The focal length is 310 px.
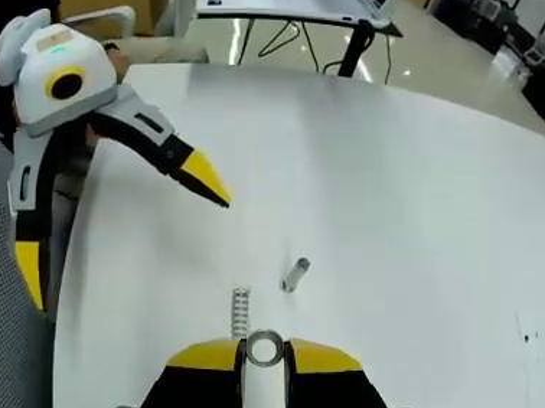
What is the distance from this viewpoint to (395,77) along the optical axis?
209.5 cm

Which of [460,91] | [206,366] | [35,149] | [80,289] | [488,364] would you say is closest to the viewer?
[206,366]

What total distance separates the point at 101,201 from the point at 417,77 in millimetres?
2581

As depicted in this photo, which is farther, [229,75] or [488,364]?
[229,75]

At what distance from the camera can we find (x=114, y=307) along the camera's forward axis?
24.6cm

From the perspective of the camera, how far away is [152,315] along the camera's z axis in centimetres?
25.1

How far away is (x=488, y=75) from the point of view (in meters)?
2.829

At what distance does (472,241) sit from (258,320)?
0.317 metres

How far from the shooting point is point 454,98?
85.23 inches

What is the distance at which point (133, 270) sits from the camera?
0.269 metres

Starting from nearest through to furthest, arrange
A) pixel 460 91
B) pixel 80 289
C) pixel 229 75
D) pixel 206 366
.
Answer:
pixel 206 366 → pixel 80 289 → pixel 229 75 → pixel 460 91

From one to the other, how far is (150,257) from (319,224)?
0.183m

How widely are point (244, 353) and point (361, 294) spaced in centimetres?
22.0

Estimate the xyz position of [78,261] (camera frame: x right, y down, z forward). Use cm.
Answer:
(-19.6, 5.9, 26.1)

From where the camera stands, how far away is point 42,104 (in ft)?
0.486

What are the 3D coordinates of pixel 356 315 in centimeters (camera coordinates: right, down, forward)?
(8.6, 11.1, 28.5)

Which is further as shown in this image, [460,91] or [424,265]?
[460,91]

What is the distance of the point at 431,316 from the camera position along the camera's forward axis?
296 mm

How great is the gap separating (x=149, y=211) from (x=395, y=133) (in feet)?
1.240

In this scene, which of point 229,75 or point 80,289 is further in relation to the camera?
point 229,75

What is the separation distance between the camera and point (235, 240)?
1.008 ft

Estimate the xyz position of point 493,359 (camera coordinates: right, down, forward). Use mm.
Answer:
(285, 195, 274)

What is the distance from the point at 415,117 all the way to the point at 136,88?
47.2 centimetres
